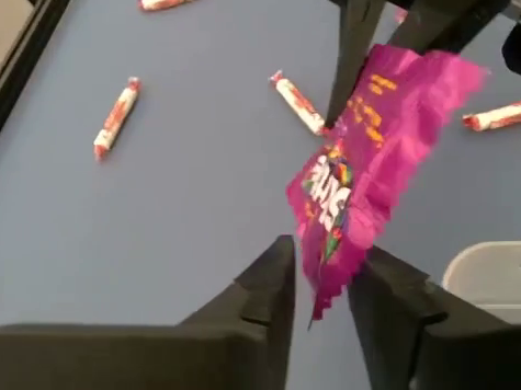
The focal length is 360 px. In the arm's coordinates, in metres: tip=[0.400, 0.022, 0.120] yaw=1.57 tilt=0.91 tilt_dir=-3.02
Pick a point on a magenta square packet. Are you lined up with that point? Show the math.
Magenta square packet: pixel (352, 158)
Spot straight below the gripper: (338, 333)
Offset right in the picture ≈ 0.011 m
Offset up in the picture ≈ 0.018 m
Picture right, in the arm's axes = (cos(yaw), sin(yaw)) = (cos(1.57), sin(1.57)) = (0.001, 1.000)
Picture up, in the arm's axes = (-sin(yaw), cos(yaw)) = (-1.000, 0.001)
Move = offset right × picture right + offset up × picture up = 0.011 × (0.001, 1.000) + 0.018 × (-1.000, 0.001) = (-0.018, 0.011) m
Goal = tip + move = (0.400, 0.022) + (-0.018, 0.011) = (0.382, 0.033) m
Length of the move = √((-0.018)² + 0.011²) = 0.021 m
Lined up (within 0.02 m)? 0.021 ≥ 0.02, so no
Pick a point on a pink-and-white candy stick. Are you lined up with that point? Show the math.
Pink-and-white candy stick: pixel (103, 142)
Spot straight below the gripper: (338, 333)
Offset right in the picture ≈ -0.189 m
Offset up in the picture ≈ 0.158 m
Picture right, in the arm's axes = (cos(yaw), sin(yaw)) = (cos(1.57), sin(1.57)) = (0.001, 1.000)
Picture up, in the arm's axes = (-sin(yaw), cos(yaw)) = (-1.000, 0.001)
Move = offset right × picture right + offset up × picture up = -0.189 × (0.001, 1.000) + 0.158 × (-1.000, 0.001) = (-0.158, -0.189) m
Goal = tip + move = (0.400, 0.022) + (-0.158, -0.189) = (0.242, -0.167) m
Length of the move = √((-0.158)² + (-0.189)²) = 0.246 m
Lined up (within 0.02 m)? 0.246 ≥ 0.02, so no
